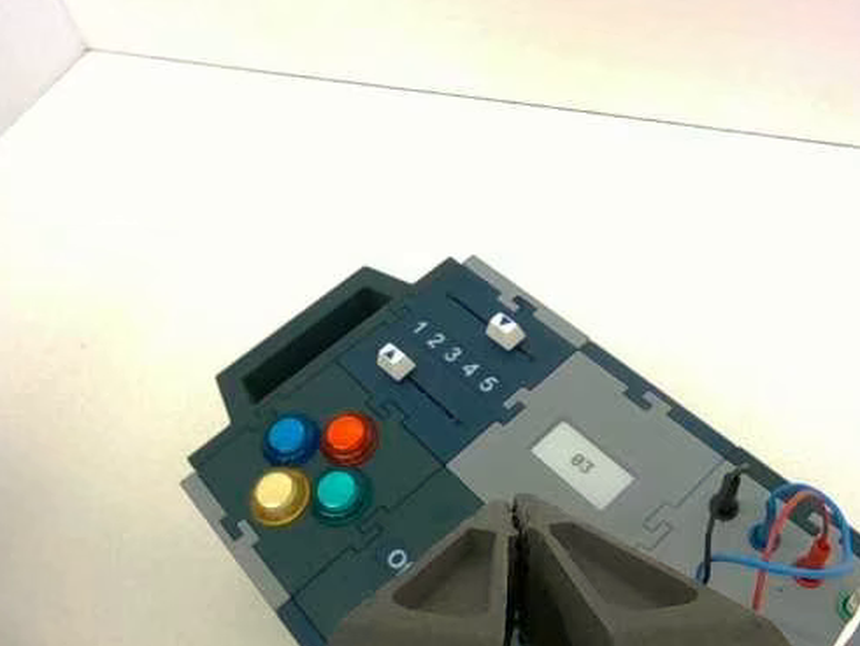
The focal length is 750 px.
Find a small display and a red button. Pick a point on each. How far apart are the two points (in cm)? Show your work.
Small display: pixel (581, 466), depth ≈ 37.3 cm
Red button: pixel (350, 436), depth ≈ 39.4 cm
Gap across the image ≈ 12.0 cm
Depth gap = 39.4 - 37.3 = 2.1 cm
Straight-line distance = √(gap across the image² + depth gap²) = √(12.0² + 2.1²) = 12.2 cm
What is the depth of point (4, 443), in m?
0.558
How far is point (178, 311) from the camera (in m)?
0.604
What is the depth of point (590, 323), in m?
0.526
